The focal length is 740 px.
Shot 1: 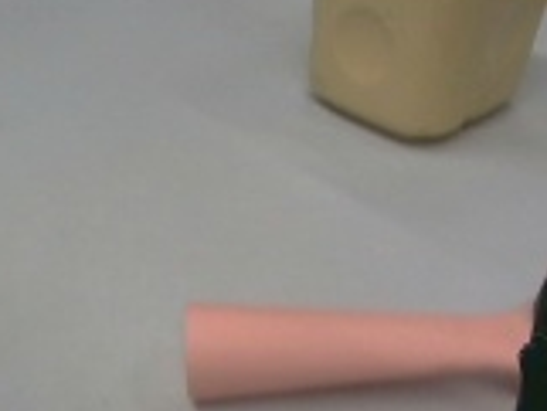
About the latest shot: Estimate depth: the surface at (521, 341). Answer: The surface at (521, 341) appears at a camera distance of 23.0 cm.
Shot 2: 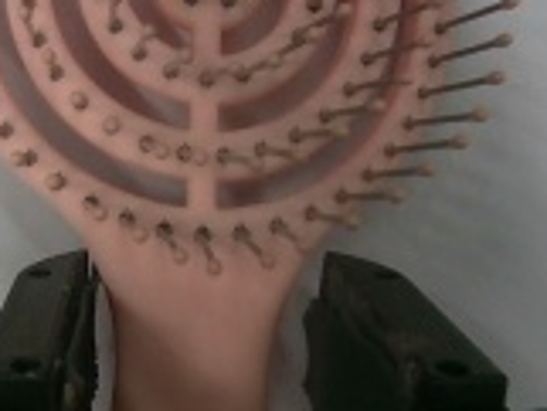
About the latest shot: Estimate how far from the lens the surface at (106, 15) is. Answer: As far as I can tell, the surface at (106, 15) is 9.4 cm from the camera.
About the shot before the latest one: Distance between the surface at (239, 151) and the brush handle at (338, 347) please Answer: distance from the surface at (239, 151) to the brush handle at (338, 347) is roughly 15.1 cm
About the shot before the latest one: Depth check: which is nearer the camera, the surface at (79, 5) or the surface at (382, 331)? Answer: Between the surface at (382, 331) and the surface at (79, 5), the nearer to the camera turns out to be the surface at (382, 331).
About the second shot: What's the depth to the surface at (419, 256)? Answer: The estimated depth of the surface at (419, 256) from the camera is 12.0 cm.
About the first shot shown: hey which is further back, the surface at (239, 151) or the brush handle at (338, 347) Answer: Between the surface at (239, 151) and the brush handle at (338, 347), the one lying at greater depth is the surface at (239, 151).
